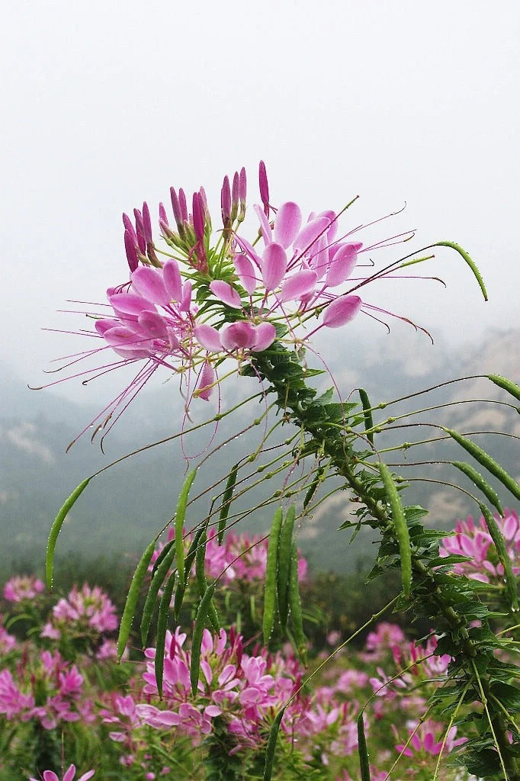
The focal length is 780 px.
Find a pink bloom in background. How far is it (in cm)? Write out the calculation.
Pixel: (430, 740)
Opposite edges: (395, 747), (466, 737)
Span in the image = sqrt((466 - 395)**2 + (747 - 737)**2) = 72 px
Real span ~ 7.0 cm
Depth = focal length * real span / span in the image = 780 * 7.0 / 72 = 75.8 cm
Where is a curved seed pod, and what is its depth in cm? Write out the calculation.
Pixel: (398, 528)
Opposite edges: (381, 461), (409, 595)
Span in the image = sqrt((409 - 381)**2 + (595 - 461)**2) = 137 px
Real span ~ 6.2 cm
Depth = focal length * real span / span in the image = 780 * 6.2 / 137 = 35.3 cm
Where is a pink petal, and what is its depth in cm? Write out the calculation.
Pixel: (273, 265)
Opposite edges: (271, 290), (275, 242)
Span in the image = sqrt((275 - 271)**2 + (290 - 242)**2) = 48 px
Real span ~ 2.4 cm
Depth = focal length * real span / span in the image = 780 * 2.4 / 48 = 39.0 cm
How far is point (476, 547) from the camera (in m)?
0.80
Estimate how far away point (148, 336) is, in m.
0.40
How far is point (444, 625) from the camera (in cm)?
42.2
